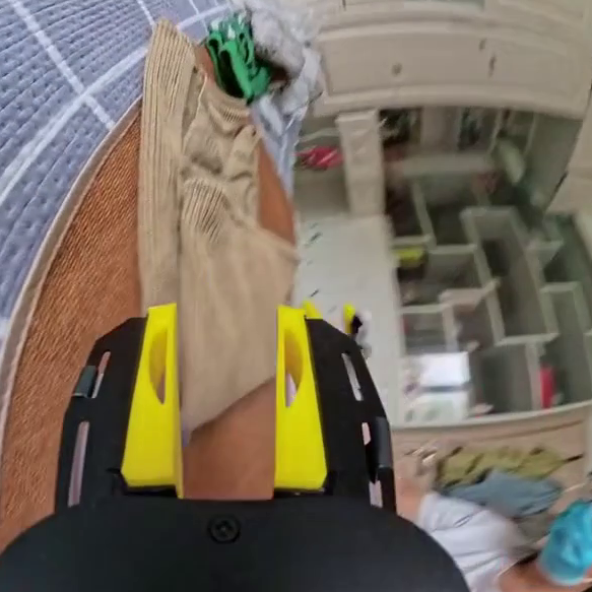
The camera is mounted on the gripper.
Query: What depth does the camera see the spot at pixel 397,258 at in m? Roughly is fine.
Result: In camera coordinates, the spot at pixel 397,258 has a depth of 2.7 meters.
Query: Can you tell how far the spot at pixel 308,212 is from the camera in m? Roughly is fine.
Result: The camera's distance to the spot at pixel 308,212 comes out to 3.0 meters.
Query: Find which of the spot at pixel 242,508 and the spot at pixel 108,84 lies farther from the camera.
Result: Of the spot at pixel 242,508 and the spot at pixel 108,84, the one sitting further away is the spot at pixel 108,84.
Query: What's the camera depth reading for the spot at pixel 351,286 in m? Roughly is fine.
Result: The z-distance from the camera to the spot at pixel 351,286 is 2.6 meters.
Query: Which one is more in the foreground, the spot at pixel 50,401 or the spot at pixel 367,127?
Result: Of the spot at pixel 367,127 and the spot at pixel 50,401, the one nearer the lens is the spot at pixel 50,401.
